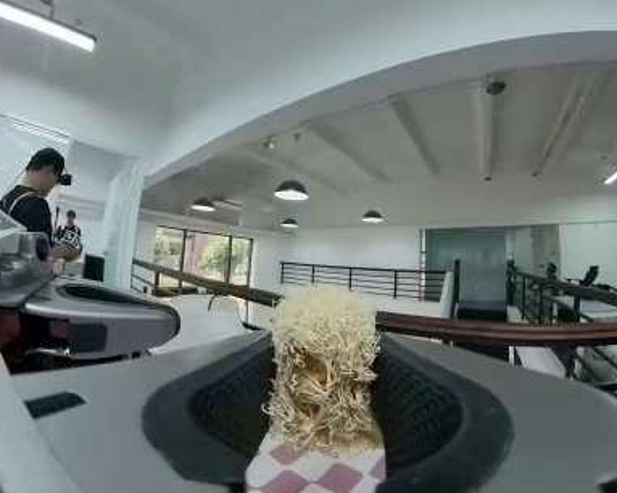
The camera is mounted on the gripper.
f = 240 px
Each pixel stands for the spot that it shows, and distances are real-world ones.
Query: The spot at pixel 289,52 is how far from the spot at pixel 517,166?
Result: Approximately 5.82 meters
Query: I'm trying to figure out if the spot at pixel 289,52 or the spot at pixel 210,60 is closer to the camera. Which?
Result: The spot at pixel 289,52
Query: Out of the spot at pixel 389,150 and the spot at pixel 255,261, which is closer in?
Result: The spot at pixel 389,150
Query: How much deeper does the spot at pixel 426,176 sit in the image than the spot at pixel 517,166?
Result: Approximately 1.50 meters
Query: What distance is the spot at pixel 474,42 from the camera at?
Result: Approximately 0.70 meters
